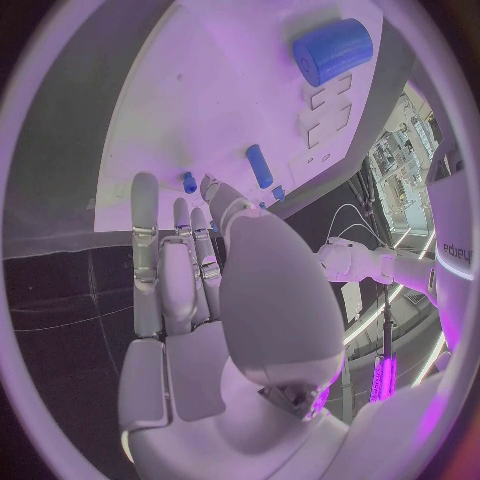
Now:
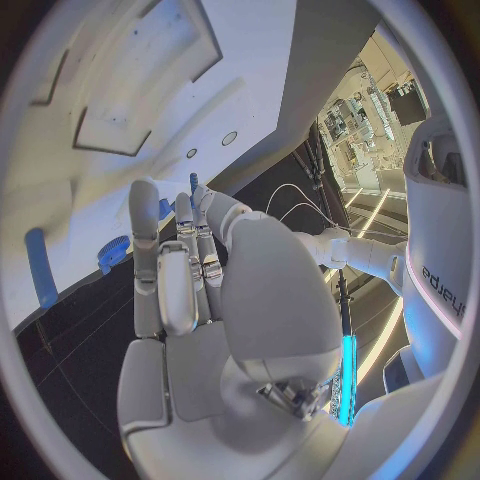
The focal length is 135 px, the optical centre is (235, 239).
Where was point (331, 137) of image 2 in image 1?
[380, 171]
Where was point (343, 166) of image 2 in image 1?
[392, 203]
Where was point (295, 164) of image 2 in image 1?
[350, 192]
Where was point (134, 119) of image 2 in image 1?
[319, 133]
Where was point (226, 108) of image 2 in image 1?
[331, 140]
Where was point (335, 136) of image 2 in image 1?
[384, 170]
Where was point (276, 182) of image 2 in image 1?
[333, 207]
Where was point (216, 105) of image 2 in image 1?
[329, 138]
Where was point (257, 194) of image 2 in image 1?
[316, 215]
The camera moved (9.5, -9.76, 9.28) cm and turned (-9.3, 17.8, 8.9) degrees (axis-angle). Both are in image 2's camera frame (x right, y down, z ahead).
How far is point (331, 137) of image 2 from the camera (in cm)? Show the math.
Same point in image 1: (380, 171)
Lens distortion: too large to triangulate
Estimated depth ≈ 259.8 cm
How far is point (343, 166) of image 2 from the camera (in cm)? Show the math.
Same point in image 1: (392, 203)
Lens distortion: too large to triangulate
Estimated depth ≈ 289.9 cm
